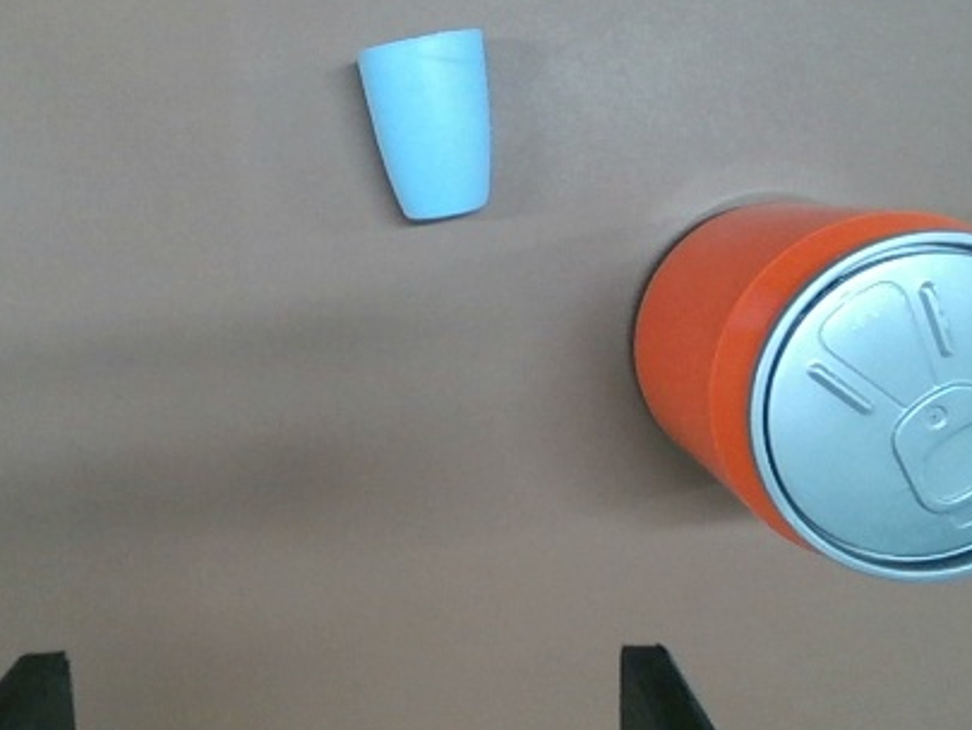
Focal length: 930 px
How far from the cup located at (433, 123) is the orange can located at (872, 390)?
Around 27.6 centimeters
Would you mind estimating how wide the cup is?
Around 6.8 centimeters
How long would the cup be if I held it up to a ruler?
Around 10.5 centimeters
Please report the distance between the lens and the cup.
Around 54.5 centimeters
